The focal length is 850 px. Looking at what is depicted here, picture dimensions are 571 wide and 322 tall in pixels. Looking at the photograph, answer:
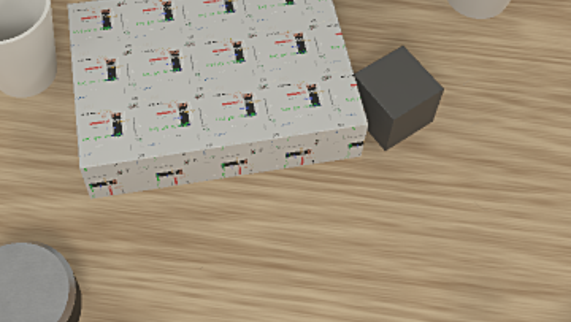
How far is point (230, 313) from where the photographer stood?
63.7 cm

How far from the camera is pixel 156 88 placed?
0.664m

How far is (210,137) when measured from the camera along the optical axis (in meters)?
0.645

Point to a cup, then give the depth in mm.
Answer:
(7, 16), 706 mm

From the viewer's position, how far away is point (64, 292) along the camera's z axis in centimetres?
60.3
